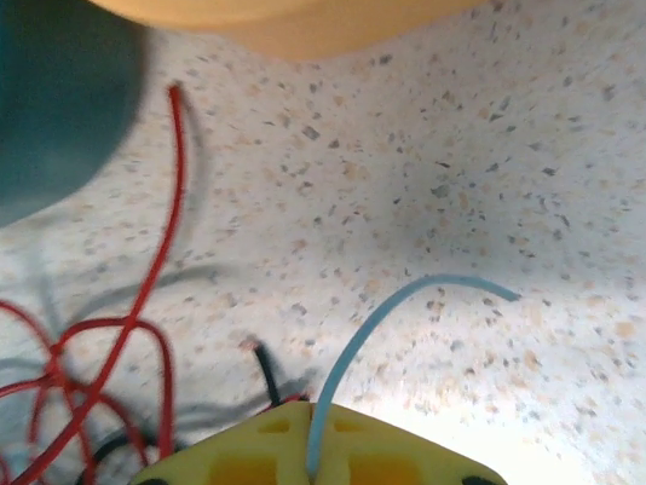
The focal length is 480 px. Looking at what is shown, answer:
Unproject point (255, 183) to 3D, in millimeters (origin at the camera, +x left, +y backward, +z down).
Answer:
(20, -142, -18)

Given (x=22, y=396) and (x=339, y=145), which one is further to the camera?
(x=22, y=396)

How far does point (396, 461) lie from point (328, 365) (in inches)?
2.82

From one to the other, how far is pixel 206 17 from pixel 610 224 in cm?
10.8

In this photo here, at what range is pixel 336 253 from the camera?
0.138 metres

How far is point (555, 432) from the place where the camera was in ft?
0.424

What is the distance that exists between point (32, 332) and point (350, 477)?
0.146 metres

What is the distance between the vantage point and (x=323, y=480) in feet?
0.205

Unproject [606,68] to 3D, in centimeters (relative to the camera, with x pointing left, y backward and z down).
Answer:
(-7.0, -12.0, -4.3)

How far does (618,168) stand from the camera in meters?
0.121

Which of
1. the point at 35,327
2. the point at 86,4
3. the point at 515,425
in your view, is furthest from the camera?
the point at 35,327

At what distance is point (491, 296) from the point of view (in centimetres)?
13.0

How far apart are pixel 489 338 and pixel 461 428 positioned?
28mm

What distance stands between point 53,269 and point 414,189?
0.407 feet

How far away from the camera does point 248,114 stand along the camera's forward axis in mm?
140

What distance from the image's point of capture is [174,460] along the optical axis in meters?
0.067

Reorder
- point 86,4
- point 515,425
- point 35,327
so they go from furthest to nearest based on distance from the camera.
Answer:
point 35,327, point 515,425, point 86,4

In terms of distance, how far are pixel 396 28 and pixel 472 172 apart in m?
0.042

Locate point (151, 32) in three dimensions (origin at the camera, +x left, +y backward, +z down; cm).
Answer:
(5.3, -14.4, -6.5)

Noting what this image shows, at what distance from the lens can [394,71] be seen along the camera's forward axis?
0.428 feet

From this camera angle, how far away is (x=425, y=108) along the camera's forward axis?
0.426 feet

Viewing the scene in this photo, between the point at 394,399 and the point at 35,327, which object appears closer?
the point at 394,399

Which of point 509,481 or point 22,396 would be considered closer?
point 509,481
